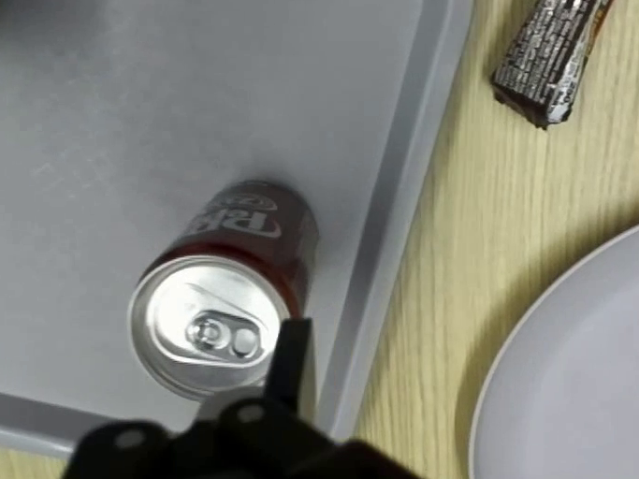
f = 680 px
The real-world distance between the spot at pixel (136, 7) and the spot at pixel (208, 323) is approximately 150 mm.
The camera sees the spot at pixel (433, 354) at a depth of 340 mm.
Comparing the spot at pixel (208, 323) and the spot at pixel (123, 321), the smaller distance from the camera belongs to the spot at pixel (208, 323).
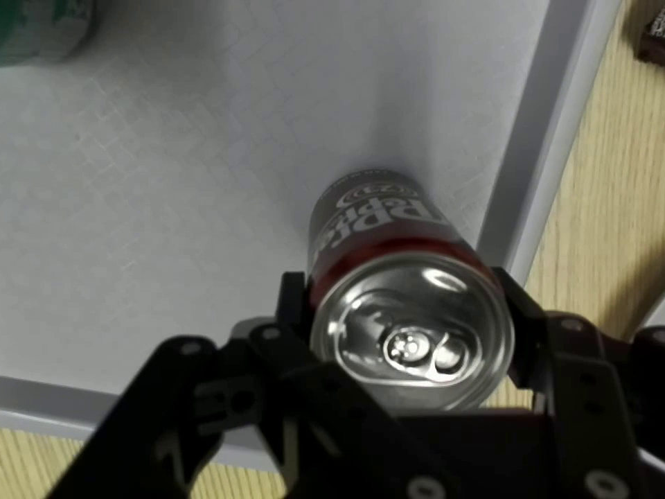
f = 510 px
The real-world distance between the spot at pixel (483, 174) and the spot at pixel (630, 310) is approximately 101 mm.
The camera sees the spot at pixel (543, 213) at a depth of 216 mm.
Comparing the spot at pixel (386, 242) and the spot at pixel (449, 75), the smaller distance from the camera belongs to the spot at pixel (386, 242).
